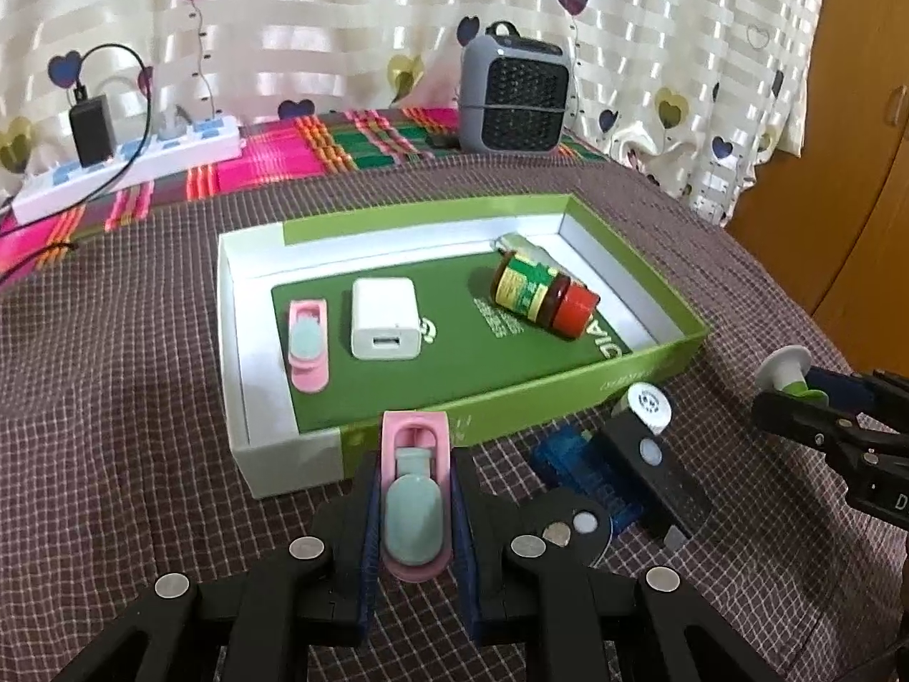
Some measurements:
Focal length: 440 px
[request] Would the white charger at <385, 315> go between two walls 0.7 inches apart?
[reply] No.
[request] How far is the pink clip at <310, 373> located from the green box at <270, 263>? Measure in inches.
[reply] Roughly 3.4 inches.
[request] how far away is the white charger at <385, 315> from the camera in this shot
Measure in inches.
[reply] Roughly 8.1 inches.
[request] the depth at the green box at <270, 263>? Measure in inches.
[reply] Roughly 9.7 inches.
